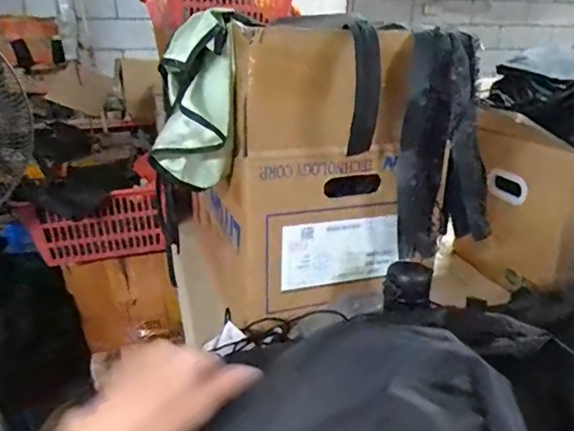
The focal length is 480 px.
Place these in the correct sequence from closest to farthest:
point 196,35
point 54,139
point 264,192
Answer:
point 196,35 < point 264,192 < point 54,139

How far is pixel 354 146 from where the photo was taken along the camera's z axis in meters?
0.598

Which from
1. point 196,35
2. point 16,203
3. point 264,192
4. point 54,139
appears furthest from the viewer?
point 54,139

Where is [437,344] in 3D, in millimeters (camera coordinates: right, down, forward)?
(131, 112, 416)

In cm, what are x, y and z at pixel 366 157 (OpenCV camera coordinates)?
(10.7, -7.7, 64.1)

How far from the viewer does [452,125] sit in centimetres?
63.9

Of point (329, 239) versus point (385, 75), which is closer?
point (385, 75)

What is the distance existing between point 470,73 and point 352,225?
0.839 ft

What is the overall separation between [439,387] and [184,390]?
20.4cm

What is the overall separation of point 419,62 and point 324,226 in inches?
9.72

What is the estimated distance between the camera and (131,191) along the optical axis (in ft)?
3.575

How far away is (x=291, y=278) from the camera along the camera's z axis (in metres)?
0.681

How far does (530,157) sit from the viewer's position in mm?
864

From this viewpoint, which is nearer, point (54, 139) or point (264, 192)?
point (264, 192)

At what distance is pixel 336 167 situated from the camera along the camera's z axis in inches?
25.19

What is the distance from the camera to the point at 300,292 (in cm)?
69.3

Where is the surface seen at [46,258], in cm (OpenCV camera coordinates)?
(-53.9, 9.8, 108.5)

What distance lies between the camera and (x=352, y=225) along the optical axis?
0.681 metres

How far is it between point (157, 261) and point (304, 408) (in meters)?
0.865

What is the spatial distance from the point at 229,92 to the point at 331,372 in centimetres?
36.1

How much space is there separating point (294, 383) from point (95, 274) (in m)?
0.934

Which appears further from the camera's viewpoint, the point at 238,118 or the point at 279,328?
the point at 279,328

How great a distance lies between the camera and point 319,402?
0.398m
